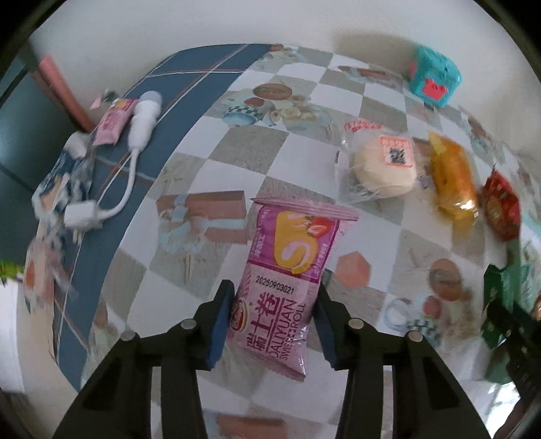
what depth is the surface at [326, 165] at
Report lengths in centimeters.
That's 18.6 centimeters.
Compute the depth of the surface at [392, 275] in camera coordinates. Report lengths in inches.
The camera is 5.8 inches from the surface at [392, 275].
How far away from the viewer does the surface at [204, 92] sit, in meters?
Approximately 0.246 meters.
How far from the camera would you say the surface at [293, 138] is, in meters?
About 0.200 meters from the camera.
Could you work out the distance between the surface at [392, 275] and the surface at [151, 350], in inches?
They're about 6.8 inches apart.
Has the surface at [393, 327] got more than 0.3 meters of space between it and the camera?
No.
